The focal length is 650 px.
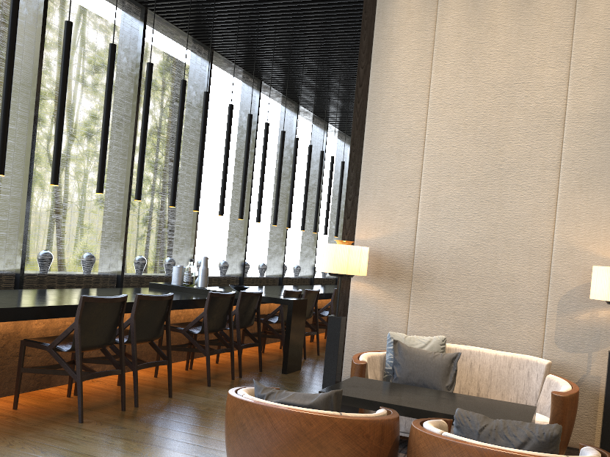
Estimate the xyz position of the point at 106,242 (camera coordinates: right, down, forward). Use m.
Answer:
(-2.27, 0.16, 7.42)

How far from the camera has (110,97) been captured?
18.1 ft

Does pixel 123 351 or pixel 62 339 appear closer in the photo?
pixel 62 339

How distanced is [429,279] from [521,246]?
69 centimetres

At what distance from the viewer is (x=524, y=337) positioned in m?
4.51

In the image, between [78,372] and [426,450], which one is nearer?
[426,450]

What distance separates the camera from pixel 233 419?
2.73 meters

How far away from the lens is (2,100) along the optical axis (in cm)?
456

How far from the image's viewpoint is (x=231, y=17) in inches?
306

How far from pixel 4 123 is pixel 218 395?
2627 millimetres

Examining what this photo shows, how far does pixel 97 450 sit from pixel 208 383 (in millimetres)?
1992

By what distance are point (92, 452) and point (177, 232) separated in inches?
208

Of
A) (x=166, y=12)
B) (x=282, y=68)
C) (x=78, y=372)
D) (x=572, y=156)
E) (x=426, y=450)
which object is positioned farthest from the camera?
(x=282, y=68)

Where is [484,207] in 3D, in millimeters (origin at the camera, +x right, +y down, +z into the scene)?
(1286, -146, 4683)

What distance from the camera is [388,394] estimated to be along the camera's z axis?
3.42m

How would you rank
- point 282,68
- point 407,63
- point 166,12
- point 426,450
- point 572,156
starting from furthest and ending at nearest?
point 282,68 → point 166,12 → point 407,63 → point 572,156 → point 426,450

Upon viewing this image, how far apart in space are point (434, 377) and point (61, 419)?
8.04 feet

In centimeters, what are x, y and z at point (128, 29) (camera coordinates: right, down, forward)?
(-208, -235, 781)

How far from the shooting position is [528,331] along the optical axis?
450 cm

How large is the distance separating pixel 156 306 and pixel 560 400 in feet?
9.53

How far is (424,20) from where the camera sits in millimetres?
4966

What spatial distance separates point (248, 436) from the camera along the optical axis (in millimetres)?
2636

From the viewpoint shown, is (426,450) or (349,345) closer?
(426,450)
